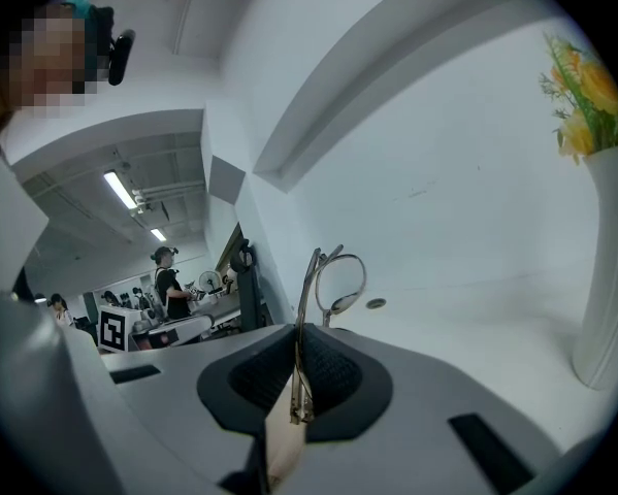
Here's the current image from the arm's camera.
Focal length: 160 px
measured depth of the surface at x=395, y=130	36 cm
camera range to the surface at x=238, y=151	74 cm
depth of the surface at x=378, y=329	35 cm
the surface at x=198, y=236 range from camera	452 cm
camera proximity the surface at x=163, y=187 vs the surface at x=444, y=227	the surface at x=444, y=227
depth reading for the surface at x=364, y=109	40 cm
